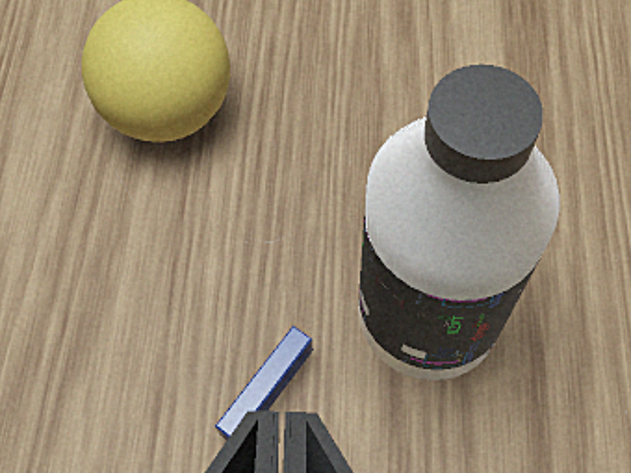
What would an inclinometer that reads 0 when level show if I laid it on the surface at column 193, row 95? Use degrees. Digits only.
70
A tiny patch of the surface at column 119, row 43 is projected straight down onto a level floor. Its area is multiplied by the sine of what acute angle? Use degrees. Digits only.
67
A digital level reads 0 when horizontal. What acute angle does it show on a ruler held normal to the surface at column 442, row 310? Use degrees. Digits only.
0
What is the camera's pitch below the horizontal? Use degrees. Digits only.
65
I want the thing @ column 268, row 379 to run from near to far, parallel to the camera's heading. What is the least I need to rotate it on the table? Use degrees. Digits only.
39
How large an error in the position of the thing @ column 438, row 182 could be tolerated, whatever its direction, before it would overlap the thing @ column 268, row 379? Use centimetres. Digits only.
2.2
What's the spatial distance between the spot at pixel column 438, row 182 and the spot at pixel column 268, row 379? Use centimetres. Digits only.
13.2
